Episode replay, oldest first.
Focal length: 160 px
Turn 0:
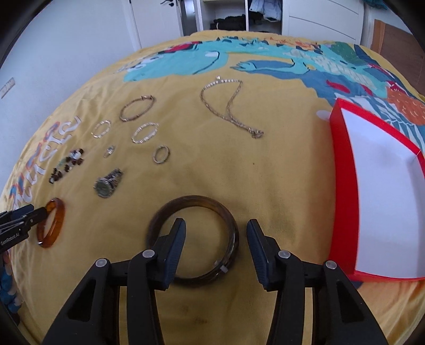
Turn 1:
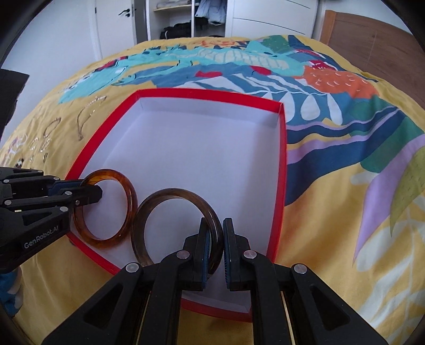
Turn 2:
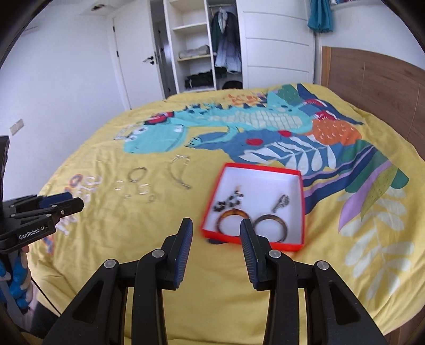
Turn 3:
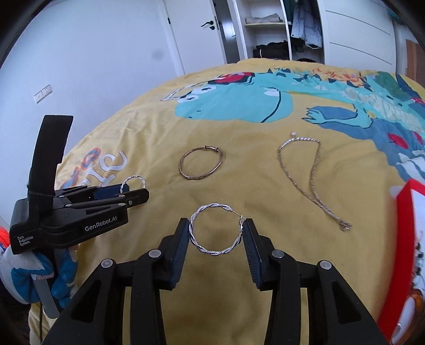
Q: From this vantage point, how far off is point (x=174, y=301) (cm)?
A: 11.9
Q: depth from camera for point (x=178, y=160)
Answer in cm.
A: 26.1
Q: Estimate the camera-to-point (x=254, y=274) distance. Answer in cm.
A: 7.5
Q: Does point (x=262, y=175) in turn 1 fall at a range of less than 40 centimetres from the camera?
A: yes
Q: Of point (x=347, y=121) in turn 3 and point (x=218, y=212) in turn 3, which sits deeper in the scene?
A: point (x=347, y=121) in turn 3
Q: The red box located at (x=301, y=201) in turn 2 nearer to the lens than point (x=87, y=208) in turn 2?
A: yes
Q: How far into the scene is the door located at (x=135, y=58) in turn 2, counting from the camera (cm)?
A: 146.6
